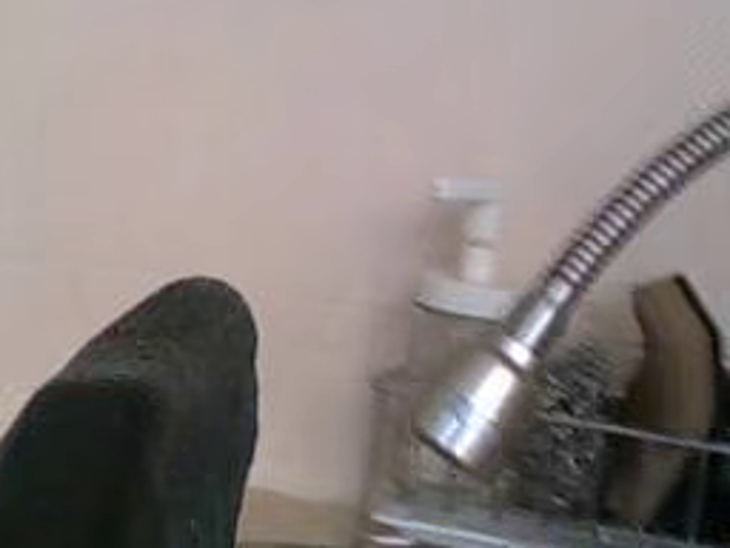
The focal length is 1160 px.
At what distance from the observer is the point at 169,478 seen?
0.231 feet

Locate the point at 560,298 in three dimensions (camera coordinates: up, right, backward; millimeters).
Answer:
(-8, 65, -387)

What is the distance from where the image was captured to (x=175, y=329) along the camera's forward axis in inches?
3.45

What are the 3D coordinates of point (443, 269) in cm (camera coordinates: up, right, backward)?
(0.3, 4.2, -60.6)

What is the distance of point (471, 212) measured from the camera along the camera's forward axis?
0.588 metres

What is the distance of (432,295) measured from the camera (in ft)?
1.933

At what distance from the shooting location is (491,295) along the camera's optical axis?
57.9 centimetres

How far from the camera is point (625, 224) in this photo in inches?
15.55

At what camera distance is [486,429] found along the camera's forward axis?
1.220 feet

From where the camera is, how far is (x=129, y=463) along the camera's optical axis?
68 mm

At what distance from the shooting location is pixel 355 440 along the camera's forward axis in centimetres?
65.4

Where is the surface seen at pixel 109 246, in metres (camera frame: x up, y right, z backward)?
(0.017, -0.152, -0.712)
